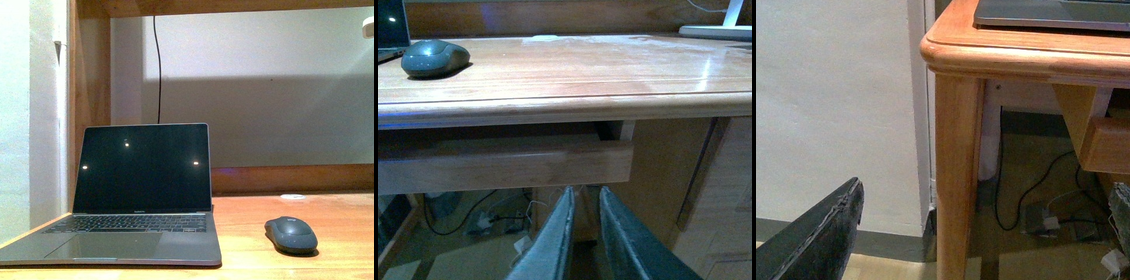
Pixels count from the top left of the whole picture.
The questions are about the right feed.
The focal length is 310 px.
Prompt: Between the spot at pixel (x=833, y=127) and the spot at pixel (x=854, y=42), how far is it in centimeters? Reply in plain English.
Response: The distance from the spot at pixel (x=854, y=42) to the spot at pixel (x=833, y=127) is 21.4 centimeters.

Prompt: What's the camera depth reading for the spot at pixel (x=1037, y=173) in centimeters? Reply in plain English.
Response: The spot at pixel (x=1037, y=173) lies at roughly 130.3 centimeters from the camera.

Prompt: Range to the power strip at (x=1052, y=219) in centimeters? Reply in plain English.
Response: From where the picture was taken, the power strip at (x=1052, y=219) is about 105.3 centimeters away.

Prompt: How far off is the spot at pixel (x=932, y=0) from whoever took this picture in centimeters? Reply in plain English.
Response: The photo places the spot at pixel (x=932, y=0) at a depth of 62.5 centimeters.

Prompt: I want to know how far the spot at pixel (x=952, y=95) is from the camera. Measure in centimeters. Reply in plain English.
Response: Seen from the camera, the spot at pixel (x=952, y=95) lies at a depth of 28.5 centimeters.

